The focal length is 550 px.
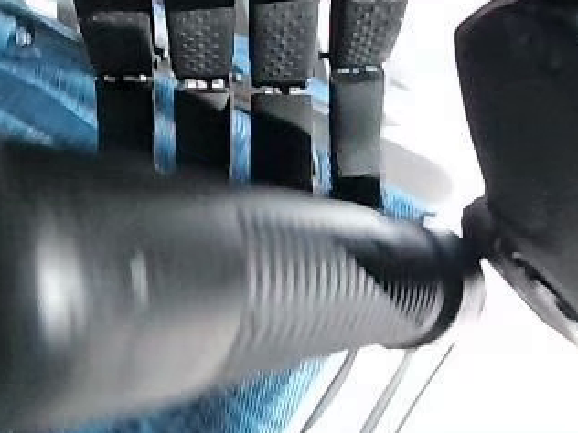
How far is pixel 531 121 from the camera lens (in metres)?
0.069

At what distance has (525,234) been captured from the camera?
0.284ft

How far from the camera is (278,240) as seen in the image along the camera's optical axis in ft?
0.255

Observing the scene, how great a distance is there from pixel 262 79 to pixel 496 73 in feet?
0.240

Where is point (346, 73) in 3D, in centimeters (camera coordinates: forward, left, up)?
(13.9, -1.4, 3.6)

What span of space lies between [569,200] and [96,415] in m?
0.062

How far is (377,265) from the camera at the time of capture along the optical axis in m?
0.098

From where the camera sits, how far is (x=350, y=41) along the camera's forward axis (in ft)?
0.424

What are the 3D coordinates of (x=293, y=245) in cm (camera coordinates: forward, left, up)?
(8.1, -0.1, -0.4)

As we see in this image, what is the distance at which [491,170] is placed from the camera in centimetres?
8.3

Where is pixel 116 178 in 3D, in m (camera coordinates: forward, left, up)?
(0.060, 0.019, 0.004)

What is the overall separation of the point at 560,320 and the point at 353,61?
0.074 metres

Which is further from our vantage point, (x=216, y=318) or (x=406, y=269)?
(x=406, y=269)

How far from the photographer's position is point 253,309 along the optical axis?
2.88 inches

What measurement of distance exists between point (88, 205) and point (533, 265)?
0.222ft

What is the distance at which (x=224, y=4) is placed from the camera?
0.113 meters

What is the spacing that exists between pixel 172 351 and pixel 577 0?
0.185 ft

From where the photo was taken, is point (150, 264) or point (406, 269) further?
point (406, 269)

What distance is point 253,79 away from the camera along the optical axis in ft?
0.443

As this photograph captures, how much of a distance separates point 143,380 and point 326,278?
35mm
